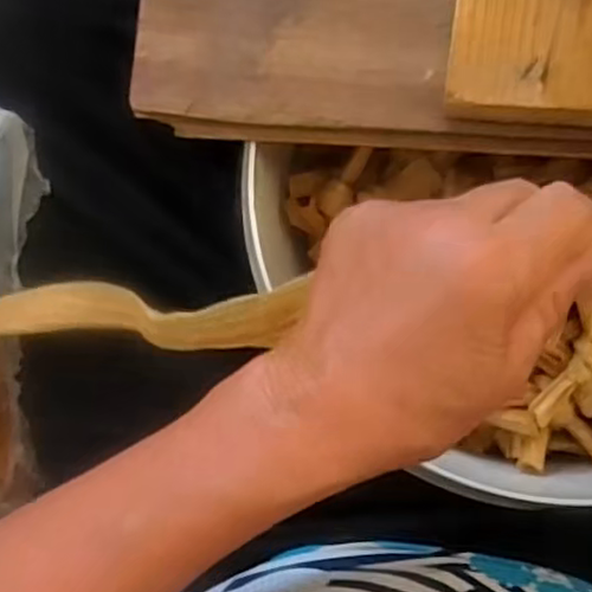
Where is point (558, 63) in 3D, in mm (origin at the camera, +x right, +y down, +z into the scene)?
(106, -94, 314)

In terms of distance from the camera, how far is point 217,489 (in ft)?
0.786

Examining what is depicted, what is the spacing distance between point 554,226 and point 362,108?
133 mm

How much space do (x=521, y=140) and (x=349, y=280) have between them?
0.134 metres

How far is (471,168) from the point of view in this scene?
1.367 feet

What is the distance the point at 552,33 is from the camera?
1.033ft

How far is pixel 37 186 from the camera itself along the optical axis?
0.389 m

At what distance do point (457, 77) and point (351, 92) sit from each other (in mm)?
49

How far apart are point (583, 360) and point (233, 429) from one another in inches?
8.31

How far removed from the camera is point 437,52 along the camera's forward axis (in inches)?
13.47

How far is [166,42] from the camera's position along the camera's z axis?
36.0 centimetres

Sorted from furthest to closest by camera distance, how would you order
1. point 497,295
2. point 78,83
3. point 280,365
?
point 78,83 → point 280,365 → point 497,295

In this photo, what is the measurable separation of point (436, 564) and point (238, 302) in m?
0.135

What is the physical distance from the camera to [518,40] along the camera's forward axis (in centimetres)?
31.7

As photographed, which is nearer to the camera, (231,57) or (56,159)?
(231,57)

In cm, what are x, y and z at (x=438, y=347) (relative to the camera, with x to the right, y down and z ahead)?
(4.3, 1.6, 22.9)

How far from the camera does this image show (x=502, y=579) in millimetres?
307

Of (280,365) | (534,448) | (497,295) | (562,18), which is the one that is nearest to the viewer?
(497,295)

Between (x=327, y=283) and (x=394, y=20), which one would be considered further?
(x=394, y=20)

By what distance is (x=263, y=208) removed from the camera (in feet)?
1.251

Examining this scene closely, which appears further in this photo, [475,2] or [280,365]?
[475,2]

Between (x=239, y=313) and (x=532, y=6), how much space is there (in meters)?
0.171

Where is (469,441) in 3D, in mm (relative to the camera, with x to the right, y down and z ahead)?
(100, 84, 439)
